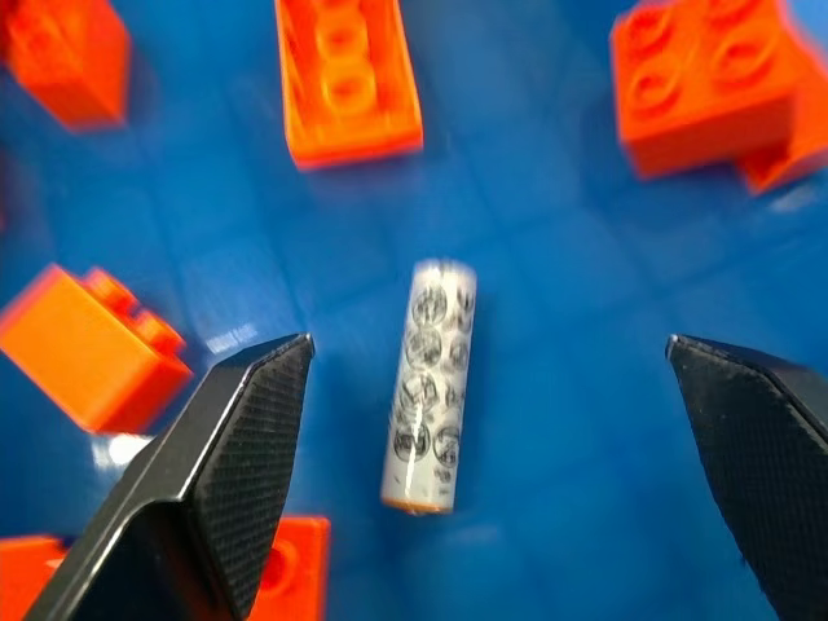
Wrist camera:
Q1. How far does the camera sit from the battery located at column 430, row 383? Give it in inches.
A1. 4

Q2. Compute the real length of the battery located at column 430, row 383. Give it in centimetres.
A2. 5

